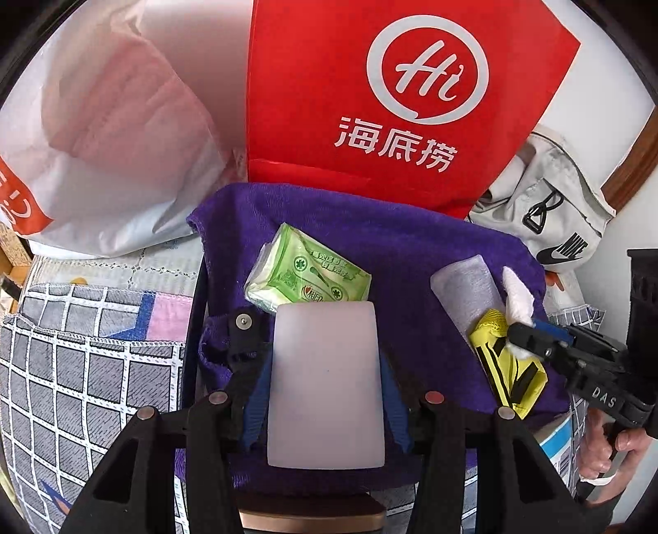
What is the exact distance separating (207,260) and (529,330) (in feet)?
0.77

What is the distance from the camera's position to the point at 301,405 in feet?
0.33

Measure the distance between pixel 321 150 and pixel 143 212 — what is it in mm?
138

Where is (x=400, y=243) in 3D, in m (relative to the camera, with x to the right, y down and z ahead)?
(0.069, -0.039, 0.222)

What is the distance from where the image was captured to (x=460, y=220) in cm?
22.3

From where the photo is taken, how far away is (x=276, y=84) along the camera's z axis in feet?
0.40

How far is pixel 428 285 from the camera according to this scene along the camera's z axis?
213mm

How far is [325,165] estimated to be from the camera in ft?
0.60

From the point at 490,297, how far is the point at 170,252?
0.999ft

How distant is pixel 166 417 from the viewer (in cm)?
6.6

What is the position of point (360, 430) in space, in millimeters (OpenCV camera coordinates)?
(15, 62, 95)

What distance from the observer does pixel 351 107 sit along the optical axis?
137 mm

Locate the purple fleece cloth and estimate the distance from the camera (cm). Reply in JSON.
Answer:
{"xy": [411, 255], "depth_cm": 22.2}

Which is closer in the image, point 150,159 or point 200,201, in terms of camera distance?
point 150,159

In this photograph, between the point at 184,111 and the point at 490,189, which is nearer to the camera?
the point at 184,111

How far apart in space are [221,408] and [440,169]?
0.715 feet

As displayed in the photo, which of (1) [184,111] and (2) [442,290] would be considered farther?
(2) [442,290]

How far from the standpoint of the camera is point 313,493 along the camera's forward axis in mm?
102
